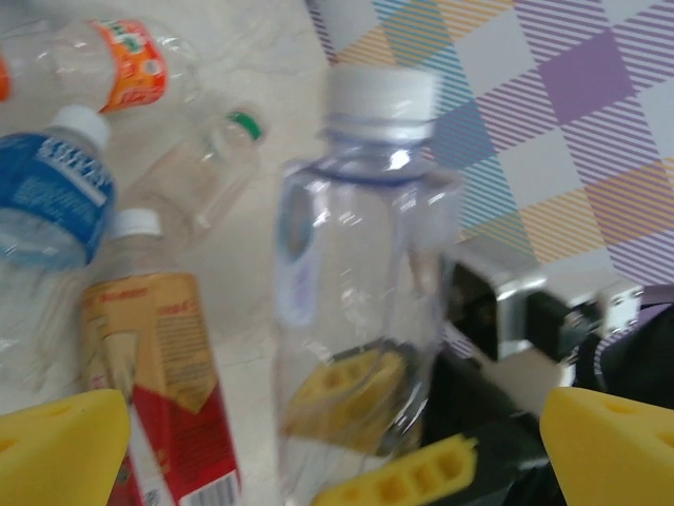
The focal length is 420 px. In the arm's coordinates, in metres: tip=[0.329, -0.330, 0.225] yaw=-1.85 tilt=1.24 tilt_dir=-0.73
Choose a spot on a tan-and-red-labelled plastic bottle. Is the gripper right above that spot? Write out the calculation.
Tan-and-red-labelled plastic bottle: pixel (158, 380)
Where the gripper would land: (3, 468)
Gap right in the image ~ 0.033 m
Gap up in the image ~ 0.038 m
Image right, in the arm's axes = (cos(yaw), sin(yaw)) = (cos(-1.85), sin(-1.85)) = (-0.276, -0.961)
Image up, in the arm's axes = (-sin(yaw), cos(yaw)) = (0.961, -0.276)
Move = gap right * image right + gap up * image up = 0.033 * (-0.276, -0.961) + 0.038 * (0.961, -0.276) = (0.027, -0.042) m
New position = tip + move = (0.329, -0.330) + (0.027, -0.042) = (0.356, -0.372) m
Distance to move = sqrt(0.027**2 + (-0.042)**2) = 0.050 m
Lined up (within 0.02 m)? 0.050 >= 0.02, so no
